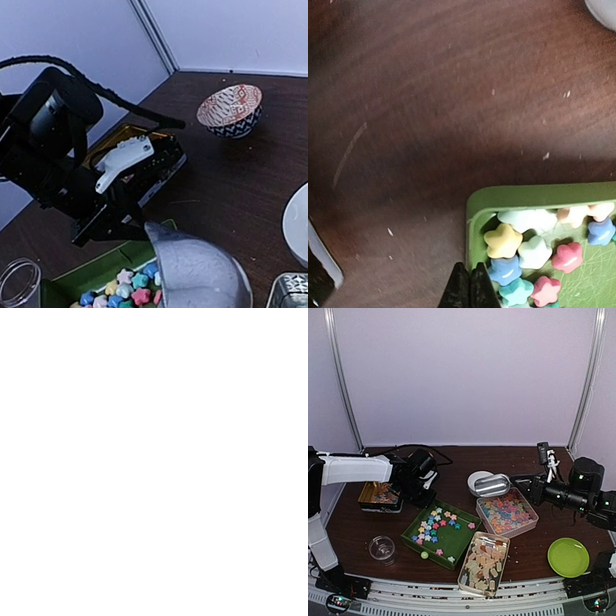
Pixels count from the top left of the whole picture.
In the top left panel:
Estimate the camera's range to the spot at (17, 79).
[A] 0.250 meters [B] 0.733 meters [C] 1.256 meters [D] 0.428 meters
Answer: [B]
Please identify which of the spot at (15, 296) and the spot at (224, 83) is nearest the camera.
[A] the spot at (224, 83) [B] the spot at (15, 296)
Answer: [B]
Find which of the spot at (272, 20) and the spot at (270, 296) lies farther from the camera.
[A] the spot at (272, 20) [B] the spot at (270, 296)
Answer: [A]
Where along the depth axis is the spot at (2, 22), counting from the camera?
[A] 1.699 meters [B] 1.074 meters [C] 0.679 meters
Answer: [C]
